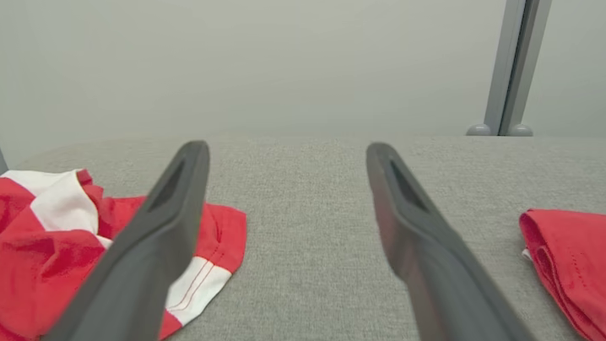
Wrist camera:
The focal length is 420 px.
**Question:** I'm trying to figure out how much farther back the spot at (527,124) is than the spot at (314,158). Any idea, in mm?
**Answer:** 318

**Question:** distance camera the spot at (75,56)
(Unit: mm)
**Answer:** 716

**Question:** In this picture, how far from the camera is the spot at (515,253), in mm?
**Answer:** 274

